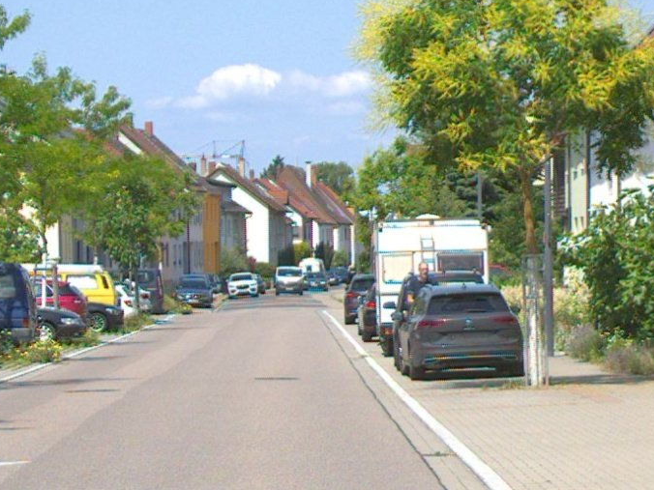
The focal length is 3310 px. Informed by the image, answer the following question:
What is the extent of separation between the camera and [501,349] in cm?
4989

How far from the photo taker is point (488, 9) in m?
44.2

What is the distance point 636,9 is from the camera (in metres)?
43.4

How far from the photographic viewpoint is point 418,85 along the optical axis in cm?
4412

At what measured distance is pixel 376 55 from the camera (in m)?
44.5

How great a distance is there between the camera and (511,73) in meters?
43.9
